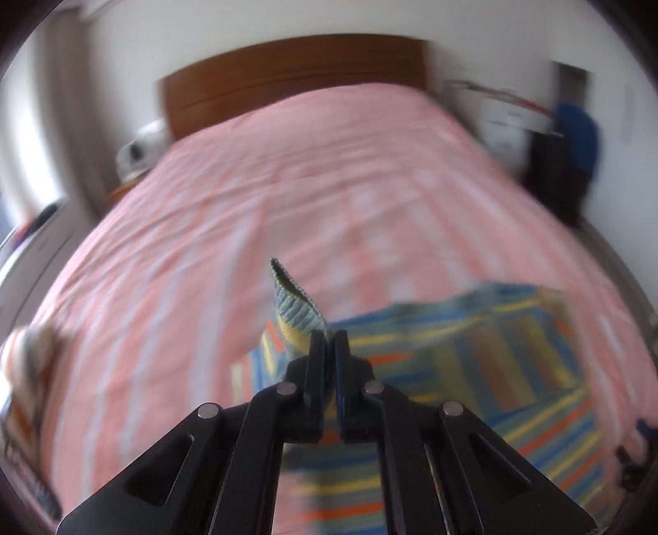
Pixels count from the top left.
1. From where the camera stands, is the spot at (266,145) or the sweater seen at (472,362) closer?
the sweater seen at (472,362)
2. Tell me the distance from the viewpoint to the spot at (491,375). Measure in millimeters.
232 millimeters
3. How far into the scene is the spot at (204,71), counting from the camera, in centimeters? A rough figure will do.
101 centimeters
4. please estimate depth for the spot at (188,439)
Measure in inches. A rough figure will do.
2 inches
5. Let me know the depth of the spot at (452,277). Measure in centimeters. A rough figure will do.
35 centimeters
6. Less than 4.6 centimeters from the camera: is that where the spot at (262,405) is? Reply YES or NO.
NO
